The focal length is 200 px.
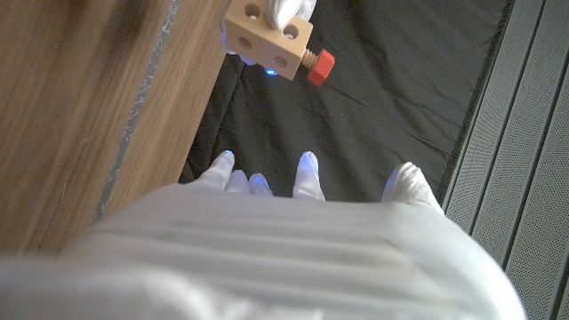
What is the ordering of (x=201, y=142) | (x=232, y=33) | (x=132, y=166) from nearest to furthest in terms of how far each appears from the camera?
(x=232, y=33), (x=132, y=166), (x=201, y=142)

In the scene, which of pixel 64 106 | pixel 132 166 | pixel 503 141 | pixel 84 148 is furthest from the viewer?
pixel 503 141

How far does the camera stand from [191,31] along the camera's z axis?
352 millimetres

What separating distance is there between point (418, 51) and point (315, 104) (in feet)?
1.311

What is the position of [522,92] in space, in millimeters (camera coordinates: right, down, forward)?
(1019, -296, 859)

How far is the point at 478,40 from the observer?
69.6cm

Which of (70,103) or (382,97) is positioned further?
(382,97)

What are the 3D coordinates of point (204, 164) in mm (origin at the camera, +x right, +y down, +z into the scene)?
(-233, -7, 558)

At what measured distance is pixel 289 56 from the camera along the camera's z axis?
0.492 ft

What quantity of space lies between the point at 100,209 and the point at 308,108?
1.697 feet

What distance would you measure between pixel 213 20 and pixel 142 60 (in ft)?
0.714

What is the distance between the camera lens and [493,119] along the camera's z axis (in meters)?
0.853

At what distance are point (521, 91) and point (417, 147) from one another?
64.5 centimetres

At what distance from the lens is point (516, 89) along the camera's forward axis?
856 mm

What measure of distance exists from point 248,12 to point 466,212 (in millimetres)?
1117

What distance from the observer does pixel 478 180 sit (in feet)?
2.869

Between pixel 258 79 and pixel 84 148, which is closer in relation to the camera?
pixel 84 148

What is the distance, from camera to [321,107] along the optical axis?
0.615 meters

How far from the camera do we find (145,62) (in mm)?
274

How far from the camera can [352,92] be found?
2.073ft

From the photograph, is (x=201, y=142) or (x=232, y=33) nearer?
(x=232, y=33)

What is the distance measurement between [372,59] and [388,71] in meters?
0.066

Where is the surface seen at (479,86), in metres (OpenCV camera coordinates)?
(0.681, -0.262, 0.701)
